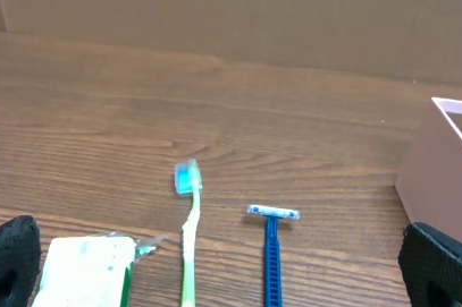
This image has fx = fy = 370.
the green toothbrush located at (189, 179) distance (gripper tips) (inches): 9.9
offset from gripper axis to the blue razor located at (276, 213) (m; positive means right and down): 0.045, 0.146
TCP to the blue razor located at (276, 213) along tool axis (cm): 16.9
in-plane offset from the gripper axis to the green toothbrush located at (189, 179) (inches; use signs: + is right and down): -1.3, 5.5
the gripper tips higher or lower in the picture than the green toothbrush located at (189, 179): lower
